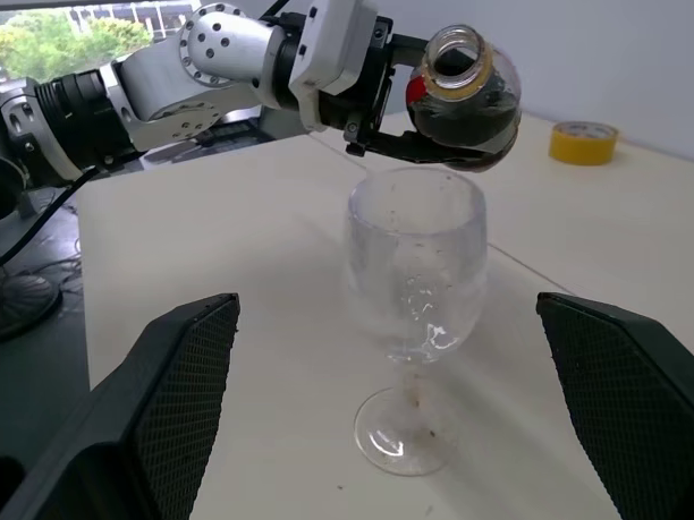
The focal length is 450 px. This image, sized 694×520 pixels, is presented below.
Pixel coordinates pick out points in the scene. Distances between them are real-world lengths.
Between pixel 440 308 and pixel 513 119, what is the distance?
120mm

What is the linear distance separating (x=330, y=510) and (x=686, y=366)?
0.235 meters

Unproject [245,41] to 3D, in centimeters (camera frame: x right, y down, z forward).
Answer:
(-6.1, -13.2, 26.9)

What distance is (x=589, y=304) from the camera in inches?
3.51

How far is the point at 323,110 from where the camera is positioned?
10.76 inches

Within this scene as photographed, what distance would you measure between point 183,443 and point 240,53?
0.257 m

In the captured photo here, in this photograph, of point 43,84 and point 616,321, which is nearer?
point 616,321

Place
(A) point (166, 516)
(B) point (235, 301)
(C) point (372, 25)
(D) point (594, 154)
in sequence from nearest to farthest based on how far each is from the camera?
(A) point (166, 516), (B) point (235, 301), (C) point (372, 25), (D) point (594, 154)

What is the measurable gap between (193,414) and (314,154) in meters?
0.683

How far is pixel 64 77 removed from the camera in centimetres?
29.1

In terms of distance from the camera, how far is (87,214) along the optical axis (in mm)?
592

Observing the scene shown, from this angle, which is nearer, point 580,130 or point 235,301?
point 235,301

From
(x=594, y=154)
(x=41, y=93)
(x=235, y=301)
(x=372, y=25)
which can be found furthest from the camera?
(x=594, y=154)

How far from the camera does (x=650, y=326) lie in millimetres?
75

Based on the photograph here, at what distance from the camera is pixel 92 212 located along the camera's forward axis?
59.4 centimetres

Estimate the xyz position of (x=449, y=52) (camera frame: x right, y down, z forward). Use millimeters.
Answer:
(50, -102, 219)

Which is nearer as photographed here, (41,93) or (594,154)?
(41,93)

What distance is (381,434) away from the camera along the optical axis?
0.295 m

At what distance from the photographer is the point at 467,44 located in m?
0.210

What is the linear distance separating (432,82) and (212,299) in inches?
6.79

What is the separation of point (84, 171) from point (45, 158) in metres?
0.027

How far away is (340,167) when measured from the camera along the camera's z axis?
2.241 feet

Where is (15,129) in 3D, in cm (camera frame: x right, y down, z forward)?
(-21.3, -8.4, 28.2)
